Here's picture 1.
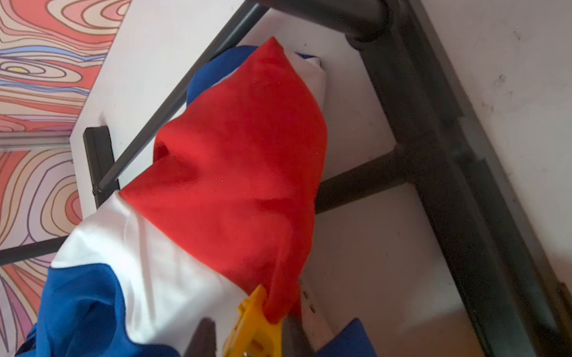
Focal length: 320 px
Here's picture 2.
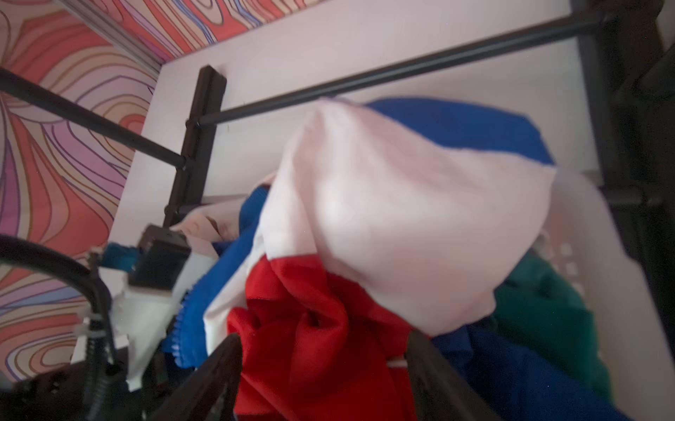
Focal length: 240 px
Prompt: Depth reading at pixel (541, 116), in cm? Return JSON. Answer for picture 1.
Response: {"result_cm": 17}

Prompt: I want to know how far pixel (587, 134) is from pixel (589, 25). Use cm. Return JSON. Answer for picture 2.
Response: {"result_cm": 10}

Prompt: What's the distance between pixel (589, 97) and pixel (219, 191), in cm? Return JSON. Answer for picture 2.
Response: {"result_cm": 48}

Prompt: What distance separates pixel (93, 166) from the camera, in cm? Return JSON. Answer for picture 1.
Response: {"result_cm": 57}

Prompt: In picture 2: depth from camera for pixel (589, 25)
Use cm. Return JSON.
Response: {"result_cm": 22}

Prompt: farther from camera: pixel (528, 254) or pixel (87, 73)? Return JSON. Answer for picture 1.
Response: {"result": "pixel (87, 73)"}

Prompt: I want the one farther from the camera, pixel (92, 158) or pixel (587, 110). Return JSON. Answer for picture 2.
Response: {"result": "pixel (92, 158)"}

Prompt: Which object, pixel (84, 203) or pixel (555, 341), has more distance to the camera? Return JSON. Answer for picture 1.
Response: {"result": "pixel (84, 203)"}

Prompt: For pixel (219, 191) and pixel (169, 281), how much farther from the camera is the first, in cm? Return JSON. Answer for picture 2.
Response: {"result_cm": 25}

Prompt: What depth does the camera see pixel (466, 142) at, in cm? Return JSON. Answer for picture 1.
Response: {"result_cm": 17}

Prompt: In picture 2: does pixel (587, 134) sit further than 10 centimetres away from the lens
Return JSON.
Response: {"result": true}

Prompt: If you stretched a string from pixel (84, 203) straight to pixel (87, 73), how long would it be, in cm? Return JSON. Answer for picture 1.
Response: {"result_cm": 30}

